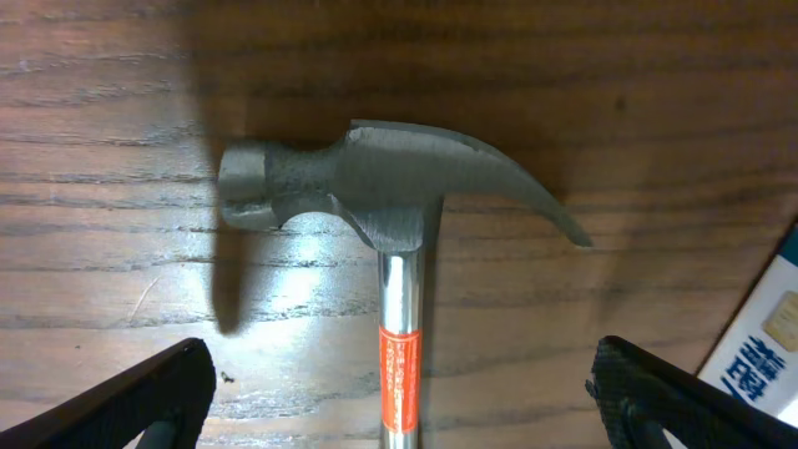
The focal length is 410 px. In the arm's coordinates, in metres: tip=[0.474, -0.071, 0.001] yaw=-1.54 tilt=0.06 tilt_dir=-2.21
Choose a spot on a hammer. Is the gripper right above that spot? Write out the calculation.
Hammer: pixel (378, 180)
Where the gripper would land: (394, 371)
Gap right in the picture ≈ -0.004 m
Gap up in the picture ≈ 0.048 m
Picture right, in the arm's axes = (cos(yaw), sin(yaw)) = (cos(-1.54), sin(-1.54)) = (0.031, -1.000)
Picture up, in the arm's axes = (-sin(yaw), cos(yaw)) = (1.000, 0.031)
Move = gap right × picture right + gap up × picture up = -0.004 × (0.031, -1.000) + 0.048 × (1.000, 0.031) = (0.048, 0.005) m
Target = tip + move = (0.474, -0.071) + (0.048, 0.005) = (0.522, -0.066) m
Length of the move = √(0.048² + 0.005²) = 0.048 m
Lined up (within 0.02 m)? 0.048 ≥ 0.02, so no
